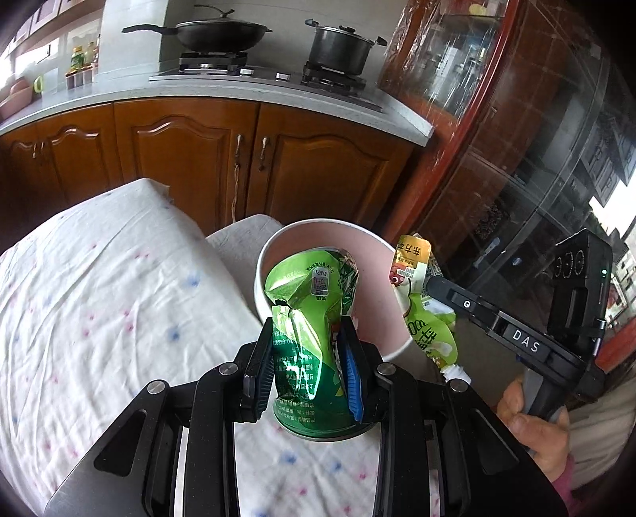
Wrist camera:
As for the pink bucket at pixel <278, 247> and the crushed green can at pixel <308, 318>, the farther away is the pink bucket.
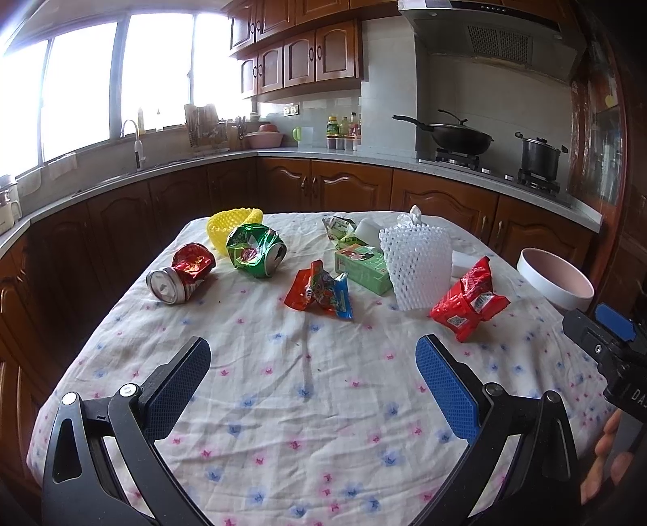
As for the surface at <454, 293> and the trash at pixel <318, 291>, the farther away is the trash at pixel <318, 291>.
